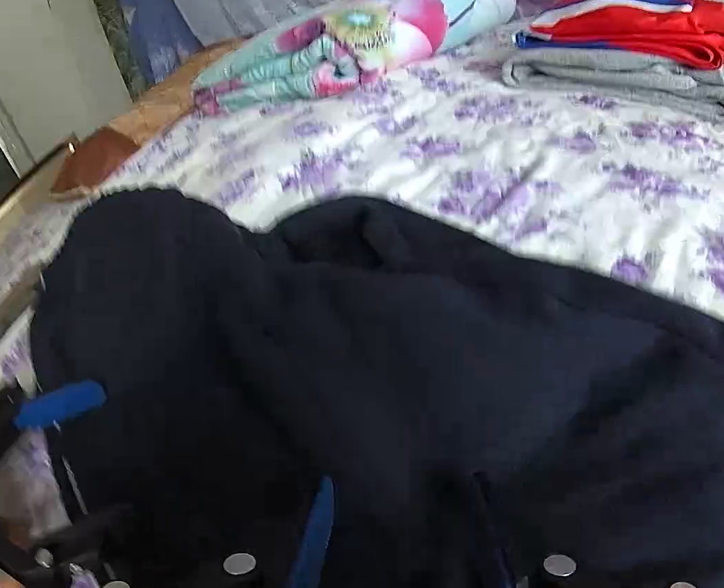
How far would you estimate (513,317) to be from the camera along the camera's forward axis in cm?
12.4

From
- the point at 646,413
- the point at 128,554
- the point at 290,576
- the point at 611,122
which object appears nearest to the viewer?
the point at 290,576

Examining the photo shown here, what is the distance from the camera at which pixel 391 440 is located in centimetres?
11.6

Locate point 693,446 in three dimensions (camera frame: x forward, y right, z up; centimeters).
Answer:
(8.9, 9.4, -3.9)

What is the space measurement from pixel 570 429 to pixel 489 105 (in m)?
0.347

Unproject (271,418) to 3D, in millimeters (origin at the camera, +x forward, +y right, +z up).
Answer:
(136, -31, -40)

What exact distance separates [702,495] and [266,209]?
1.027 feet

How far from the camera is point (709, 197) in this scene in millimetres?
186

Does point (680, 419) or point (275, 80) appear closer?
point (680, 419)

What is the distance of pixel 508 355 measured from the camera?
4.58 inches

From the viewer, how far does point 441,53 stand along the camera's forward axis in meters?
0.518

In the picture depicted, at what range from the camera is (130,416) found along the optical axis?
17.8 centimetres

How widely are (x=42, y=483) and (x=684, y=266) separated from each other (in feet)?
1.171

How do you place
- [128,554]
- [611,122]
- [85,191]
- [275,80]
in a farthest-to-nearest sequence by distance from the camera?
[85,191] → [275,80] → [611,122] → [128,554]

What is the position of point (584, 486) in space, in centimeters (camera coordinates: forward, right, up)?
(9.0, 5.6, -4.7)

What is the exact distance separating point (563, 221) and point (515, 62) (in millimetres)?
282

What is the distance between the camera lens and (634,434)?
0.092 meters

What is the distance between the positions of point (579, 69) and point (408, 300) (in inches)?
14.40

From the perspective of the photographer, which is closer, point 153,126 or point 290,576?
point 290,576

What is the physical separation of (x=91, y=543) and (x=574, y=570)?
14.7 centimetres

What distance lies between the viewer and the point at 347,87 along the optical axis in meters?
0.475

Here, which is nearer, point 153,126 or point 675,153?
point 675,153

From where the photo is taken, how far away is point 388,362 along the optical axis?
12.7 cm
